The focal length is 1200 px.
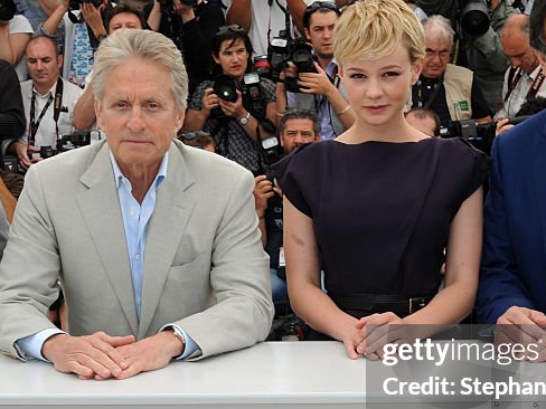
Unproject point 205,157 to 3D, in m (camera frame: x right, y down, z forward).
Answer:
(-0.15, -0.10, 2.60)

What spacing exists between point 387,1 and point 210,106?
327 centimetres

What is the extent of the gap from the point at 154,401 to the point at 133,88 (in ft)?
2.27

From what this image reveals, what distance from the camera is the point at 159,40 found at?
97.1 inches

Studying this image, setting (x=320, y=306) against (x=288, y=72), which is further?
(x=288, y=72)

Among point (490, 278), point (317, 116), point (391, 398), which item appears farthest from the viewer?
point (317, 116)

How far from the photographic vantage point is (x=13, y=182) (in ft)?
18.2

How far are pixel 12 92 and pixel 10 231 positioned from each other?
3505mm

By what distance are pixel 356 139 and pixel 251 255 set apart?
352mm

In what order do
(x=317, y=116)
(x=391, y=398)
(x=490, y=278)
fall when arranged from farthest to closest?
(x=317, y=116)
(x=490, y=278)
(x=391, y=398)

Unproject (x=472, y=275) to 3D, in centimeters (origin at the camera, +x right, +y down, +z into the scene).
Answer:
(41, 15, 249)

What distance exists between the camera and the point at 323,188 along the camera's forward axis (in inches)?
101

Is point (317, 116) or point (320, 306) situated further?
point (317, 116)

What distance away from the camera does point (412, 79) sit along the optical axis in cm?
255

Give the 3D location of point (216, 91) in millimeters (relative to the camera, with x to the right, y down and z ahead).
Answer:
(-270, -542, 5769)

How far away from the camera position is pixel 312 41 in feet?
19.5

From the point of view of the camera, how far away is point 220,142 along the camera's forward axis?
19.3 ft

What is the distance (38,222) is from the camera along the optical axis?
98.1 inches

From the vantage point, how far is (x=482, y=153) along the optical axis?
100 inches

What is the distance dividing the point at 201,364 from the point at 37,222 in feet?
1.57

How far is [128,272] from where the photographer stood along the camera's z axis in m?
2.48

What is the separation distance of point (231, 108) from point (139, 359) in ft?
11.9

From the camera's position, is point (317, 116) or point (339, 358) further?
point (317, 116)
